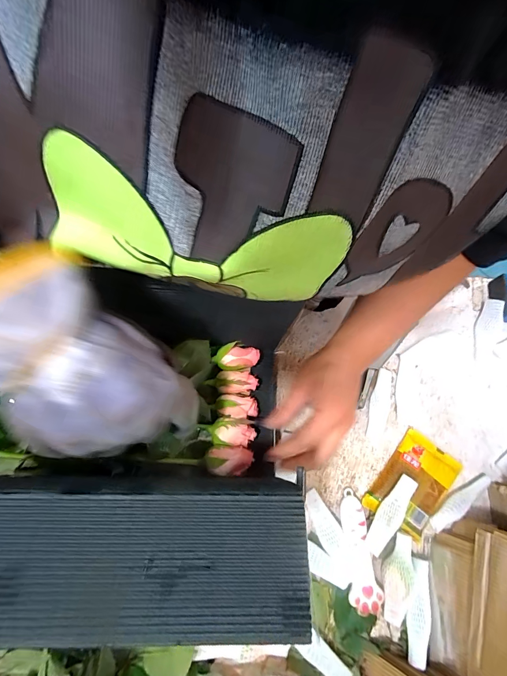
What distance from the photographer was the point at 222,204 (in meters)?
0.146

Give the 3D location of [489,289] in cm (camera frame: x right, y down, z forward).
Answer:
(33.8, -6.9, 46.6)

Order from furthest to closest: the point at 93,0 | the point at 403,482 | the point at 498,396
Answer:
the point at 498,396
the point at 403,482
the point at 93,0

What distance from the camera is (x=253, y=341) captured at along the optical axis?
371 mm

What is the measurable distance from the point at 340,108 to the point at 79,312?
0.492ft

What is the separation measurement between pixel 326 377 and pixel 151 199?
0.233 meters

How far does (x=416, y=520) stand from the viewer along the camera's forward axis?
0.373 meters

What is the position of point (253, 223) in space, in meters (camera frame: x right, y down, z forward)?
(0.000, -0.051, 0.145)

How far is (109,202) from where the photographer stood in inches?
5.80

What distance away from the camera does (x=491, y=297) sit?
0.456 metres

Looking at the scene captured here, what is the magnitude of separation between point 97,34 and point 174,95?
0.028m

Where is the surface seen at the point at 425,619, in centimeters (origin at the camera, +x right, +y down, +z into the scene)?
(17.4, 28.5, 33.0)

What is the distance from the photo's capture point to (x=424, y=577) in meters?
0.349

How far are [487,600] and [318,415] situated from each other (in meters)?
0.232

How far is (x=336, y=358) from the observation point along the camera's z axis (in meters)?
0.320

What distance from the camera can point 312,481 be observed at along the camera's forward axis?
38.9 cm

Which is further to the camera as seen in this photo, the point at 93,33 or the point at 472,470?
the point at 472,470

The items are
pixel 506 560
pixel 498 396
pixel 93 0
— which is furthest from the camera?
pixel 498 396

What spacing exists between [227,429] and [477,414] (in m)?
0.331

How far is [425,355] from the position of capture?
0.439m

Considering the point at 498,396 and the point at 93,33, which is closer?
the point at 93,33

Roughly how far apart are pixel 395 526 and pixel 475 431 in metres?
0.171

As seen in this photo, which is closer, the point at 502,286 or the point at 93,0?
the point at 93,0
